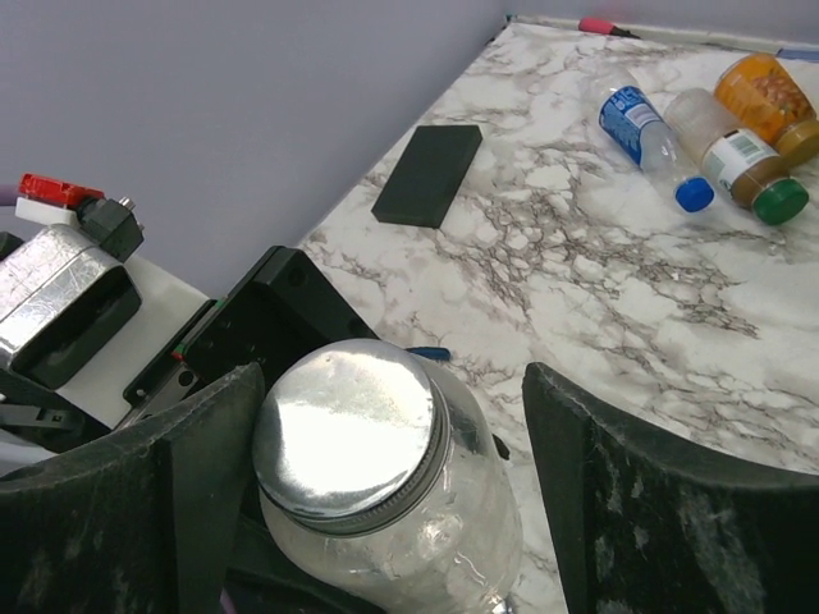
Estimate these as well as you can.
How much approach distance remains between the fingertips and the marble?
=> 31.2 cm
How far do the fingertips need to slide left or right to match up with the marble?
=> Right: 16.6 cm
